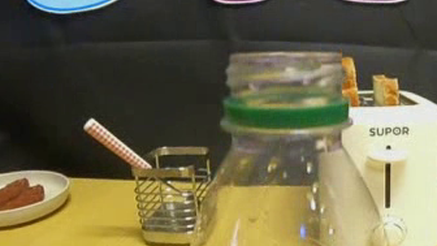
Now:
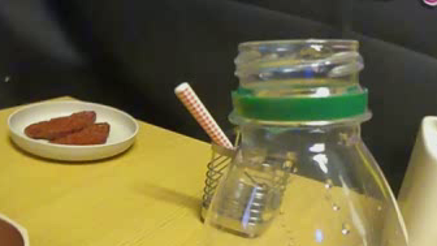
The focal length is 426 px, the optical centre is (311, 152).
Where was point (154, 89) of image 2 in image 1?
[73, 144]
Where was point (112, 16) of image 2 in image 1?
[17, 81]
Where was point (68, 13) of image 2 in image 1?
out of view
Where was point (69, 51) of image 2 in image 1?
out of view
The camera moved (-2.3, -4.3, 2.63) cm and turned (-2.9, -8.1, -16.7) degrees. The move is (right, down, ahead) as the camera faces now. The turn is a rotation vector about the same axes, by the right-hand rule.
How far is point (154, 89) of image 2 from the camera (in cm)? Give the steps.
Match in image 1: (73, 144)
Lens distortion: too large to triangulate
Depth by eye: about 76.5 cm
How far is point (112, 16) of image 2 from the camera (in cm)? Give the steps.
Match in image 1: (17, 81)
Lens distortion: too large to triangulate
Depth by eye: about 73.2 cm
